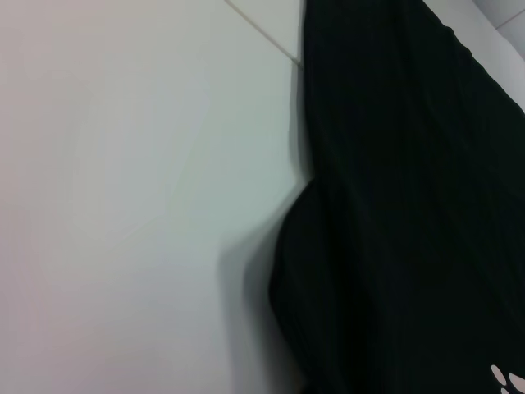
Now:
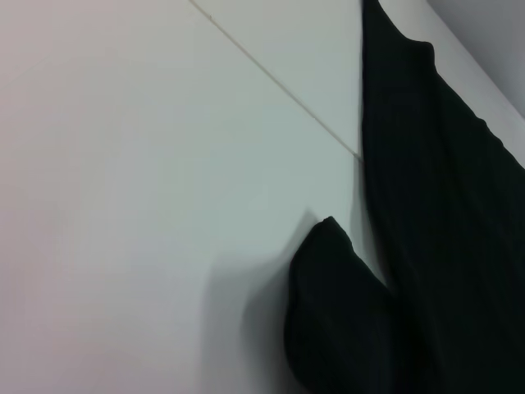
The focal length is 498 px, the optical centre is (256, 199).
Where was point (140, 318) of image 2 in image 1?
out of view
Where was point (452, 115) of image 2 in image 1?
[415, 21]
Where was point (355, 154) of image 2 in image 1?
[294, 59]
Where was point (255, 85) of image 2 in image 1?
out of view
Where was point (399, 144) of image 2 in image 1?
[349, 50]
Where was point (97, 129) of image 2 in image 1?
out of view
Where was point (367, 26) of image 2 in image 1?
out of view
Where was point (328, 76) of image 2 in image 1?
out of view
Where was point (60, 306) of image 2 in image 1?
out of view
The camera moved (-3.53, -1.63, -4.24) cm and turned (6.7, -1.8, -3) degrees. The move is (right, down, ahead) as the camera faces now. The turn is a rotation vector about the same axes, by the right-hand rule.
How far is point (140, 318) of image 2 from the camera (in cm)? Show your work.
Same point in image 1: out of view, so can't triangulate
Estimated depth ≈ 18.0 cm
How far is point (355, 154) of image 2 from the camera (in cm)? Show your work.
Same point in image 1: (294, 59)
Lens distortion: small
With the camera's turn undone = (294, 59) rotated by (-6.7, 1.8, 3) degrees = (314, 122)
Parallax in x = 314 − 355 = -41 px
Pixels from centre = 314 − 256 = 58 px
Depth = (focal length × move right − pixels from centre × move ahead) ÷ parallax = (498 × (-3.53) − 58 × (-4.24)) ÷ (-41) = (-1757.94 − (-245.92)) ÷ (-41) = -1512.02 ÷ (-41) = 36.9 cm
